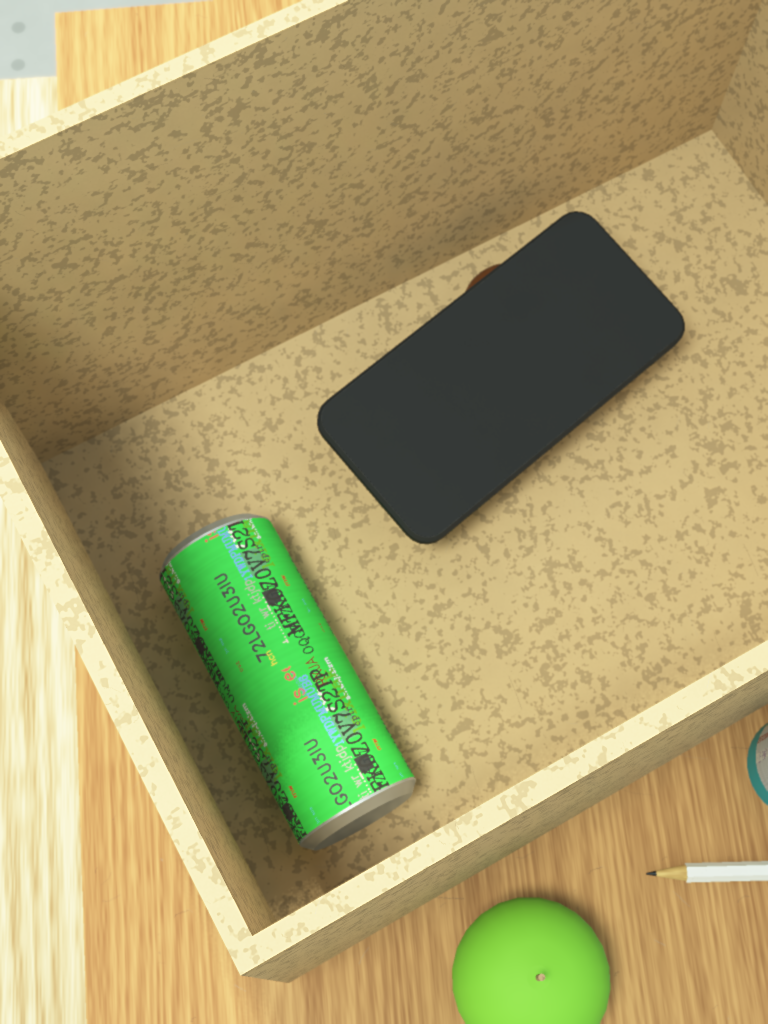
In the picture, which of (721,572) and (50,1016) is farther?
(721,572)

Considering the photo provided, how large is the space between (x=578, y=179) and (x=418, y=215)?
98mm

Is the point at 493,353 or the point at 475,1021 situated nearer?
the point at 475,1021

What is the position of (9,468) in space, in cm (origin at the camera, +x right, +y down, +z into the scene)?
(-10.8, -1.3, 40.7)

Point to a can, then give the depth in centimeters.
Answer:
(285, 680), 55.4 centimeters

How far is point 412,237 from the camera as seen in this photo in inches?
24.97

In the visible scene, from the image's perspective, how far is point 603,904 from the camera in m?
0.58

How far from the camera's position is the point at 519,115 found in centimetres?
58.7

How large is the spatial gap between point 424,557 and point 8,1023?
25.8 centimetres

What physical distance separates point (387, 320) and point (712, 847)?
0.28 m

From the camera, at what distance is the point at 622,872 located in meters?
0.58

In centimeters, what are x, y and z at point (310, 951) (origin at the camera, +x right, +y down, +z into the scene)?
(-2.3, 13.7, 43.9)

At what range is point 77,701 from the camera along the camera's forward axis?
60.7 cm

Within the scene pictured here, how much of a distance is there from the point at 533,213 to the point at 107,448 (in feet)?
0.76

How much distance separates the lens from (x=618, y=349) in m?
0.61

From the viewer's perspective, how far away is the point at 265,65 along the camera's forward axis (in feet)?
1.54

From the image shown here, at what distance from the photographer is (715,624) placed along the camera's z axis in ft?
2.02

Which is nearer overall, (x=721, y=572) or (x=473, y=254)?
(x=721, y=572)
